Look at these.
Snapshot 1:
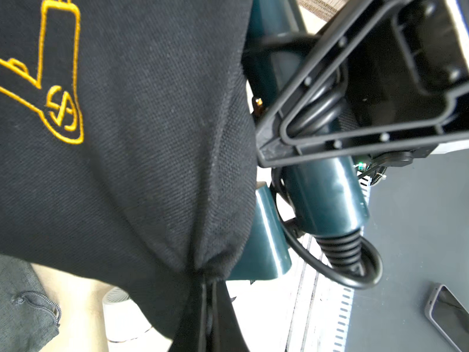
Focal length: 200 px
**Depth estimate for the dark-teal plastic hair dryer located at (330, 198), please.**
9.1 cm.

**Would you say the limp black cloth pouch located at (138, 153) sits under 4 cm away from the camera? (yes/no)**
No.

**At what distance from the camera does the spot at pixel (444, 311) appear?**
46.4 cm.

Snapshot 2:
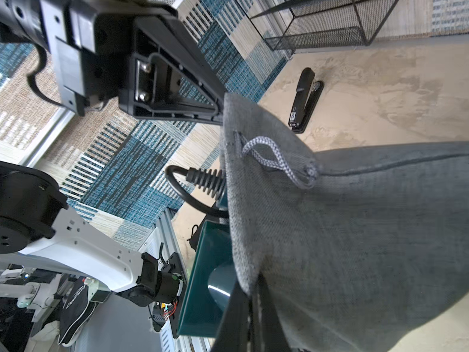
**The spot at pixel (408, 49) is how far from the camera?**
40.3 cm.

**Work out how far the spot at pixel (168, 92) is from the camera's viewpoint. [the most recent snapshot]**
16.8 cm.

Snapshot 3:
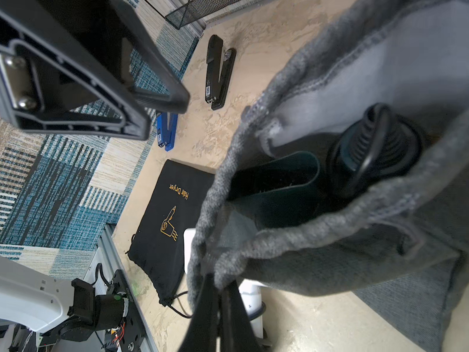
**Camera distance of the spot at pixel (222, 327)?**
6.9 cm.

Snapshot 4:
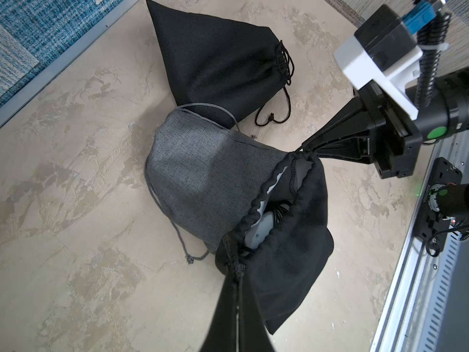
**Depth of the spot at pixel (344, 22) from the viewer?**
48.0 cm.

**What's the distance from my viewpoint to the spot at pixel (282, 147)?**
38.7 cm.

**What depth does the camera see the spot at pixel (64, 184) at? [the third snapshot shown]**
56.6 cm.

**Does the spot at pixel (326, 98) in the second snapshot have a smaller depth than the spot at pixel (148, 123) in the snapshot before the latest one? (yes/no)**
No.

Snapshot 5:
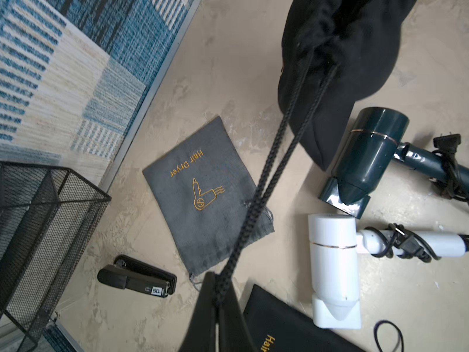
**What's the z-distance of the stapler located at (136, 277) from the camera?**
38.5 cm.

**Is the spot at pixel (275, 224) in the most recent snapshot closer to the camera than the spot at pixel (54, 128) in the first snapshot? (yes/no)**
No.

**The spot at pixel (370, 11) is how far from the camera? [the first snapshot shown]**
7.5 cm.

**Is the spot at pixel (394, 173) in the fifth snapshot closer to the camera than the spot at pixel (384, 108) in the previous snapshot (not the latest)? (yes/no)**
No.

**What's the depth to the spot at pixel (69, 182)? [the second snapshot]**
64.9 cm.

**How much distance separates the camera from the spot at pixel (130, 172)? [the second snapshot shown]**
71.1 cm.

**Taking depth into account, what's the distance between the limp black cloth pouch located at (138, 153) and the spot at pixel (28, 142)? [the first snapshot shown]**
5.1 cm.

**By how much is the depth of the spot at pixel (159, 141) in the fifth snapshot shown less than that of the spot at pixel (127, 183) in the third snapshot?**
24.1 cm.

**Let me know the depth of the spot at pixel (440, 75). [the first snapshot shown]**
7.5 cm.

